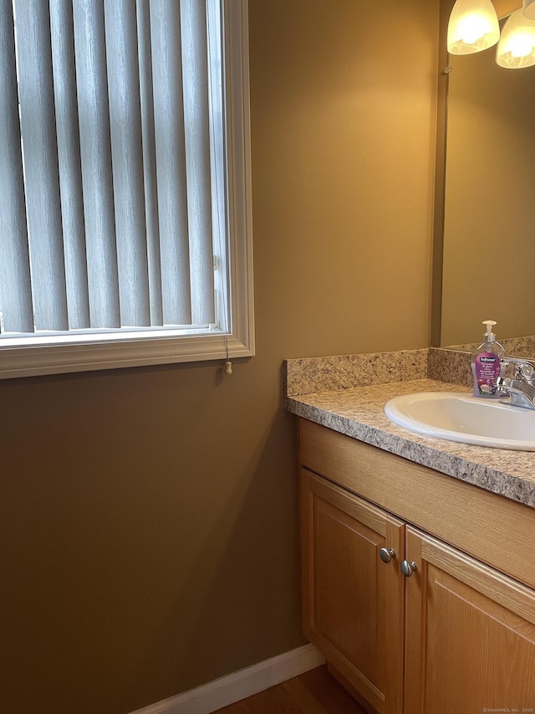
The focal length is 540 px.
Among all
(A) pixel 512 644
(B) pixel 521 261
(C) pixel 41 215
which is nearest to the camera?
(A) pixel 512 644

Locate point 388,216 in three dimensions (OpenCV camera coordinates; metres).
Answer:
(0.38, -0.44, 1.70)

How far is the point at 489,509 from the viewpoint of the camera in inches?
39.8

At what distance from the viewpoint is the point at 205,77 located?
4.61ft

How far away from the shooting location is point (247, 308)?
151cm

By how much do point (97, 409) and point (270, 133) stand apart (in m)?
0.88

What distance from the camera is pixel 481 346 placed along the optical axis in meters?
1.60

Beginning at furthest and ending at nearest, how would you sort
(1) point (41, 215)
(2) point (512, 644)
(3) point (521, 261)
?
(3) point (521, 261) → (1) point (41, 215) → (2) point (512, 644)

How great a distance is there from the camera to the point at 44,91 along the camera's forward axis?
4.02 feet

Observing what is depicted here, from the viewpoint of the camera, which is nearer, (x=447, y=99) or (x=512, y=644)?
(x=512, y=644)

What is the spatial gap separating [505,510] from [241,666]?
1.07 meters

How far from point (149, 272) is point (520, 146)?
1.11m

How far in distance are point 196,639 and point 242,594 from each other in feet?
0.58

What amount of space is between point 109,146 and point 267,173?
1.40 ft

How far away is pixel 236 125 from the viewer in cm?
143

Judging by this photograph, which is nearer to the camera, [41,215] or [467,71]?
[41,215]

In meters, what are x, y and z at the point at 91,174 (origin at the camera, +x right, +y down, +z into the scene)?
(-0.42, -0.44, 1.30)

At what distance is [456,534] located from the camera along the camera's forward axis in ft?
3.57

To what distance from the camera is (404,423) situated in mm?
1242

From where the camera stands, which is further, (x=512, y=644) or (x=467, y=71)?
(x=467, y=71)

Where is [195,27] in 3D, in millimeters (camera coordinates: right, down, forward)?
(-185, -844, 1379)

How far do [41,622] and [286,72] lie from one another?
158 centimetres

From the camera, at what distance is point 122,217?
134 centimetres
